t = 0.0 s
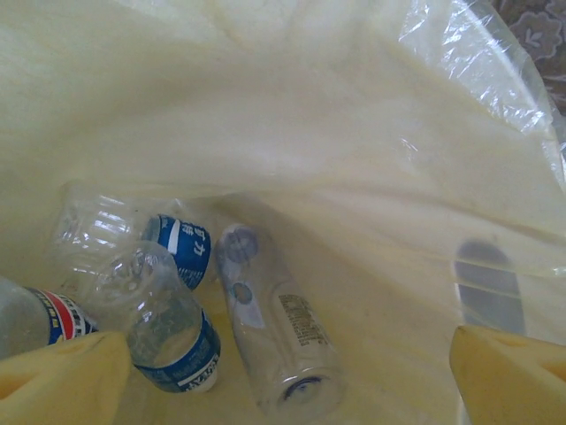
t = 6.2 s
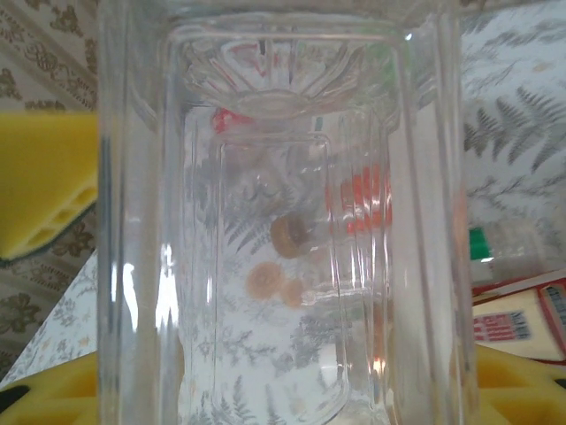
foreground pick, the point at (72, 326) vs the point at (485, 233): the point at (485, 233)
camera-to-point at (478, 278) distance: 0.21 m
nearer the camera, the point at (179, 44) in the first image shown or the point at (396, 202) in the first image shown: the point at (179, 44) in the first image shown
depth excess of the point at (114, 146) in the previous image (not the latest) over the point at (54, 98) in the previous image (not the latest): 0.05 m
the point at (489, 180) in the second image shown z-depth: 0.29 m
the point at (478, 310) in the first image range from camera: 0.15 m
